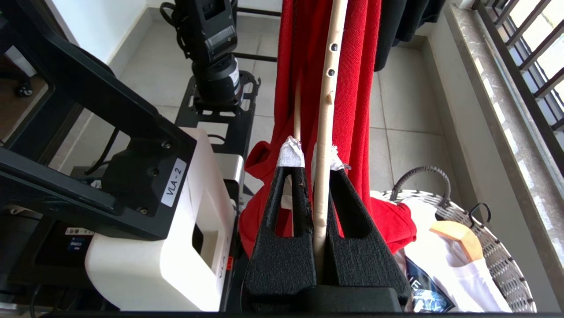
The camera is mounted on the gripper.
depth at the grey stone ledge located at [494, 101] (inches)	37.0
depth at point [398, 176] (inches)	42.9
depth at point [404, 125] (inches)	48.6
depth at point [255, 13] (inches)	62.1
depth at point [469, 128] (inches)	41.0
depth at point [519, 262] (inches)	29.9
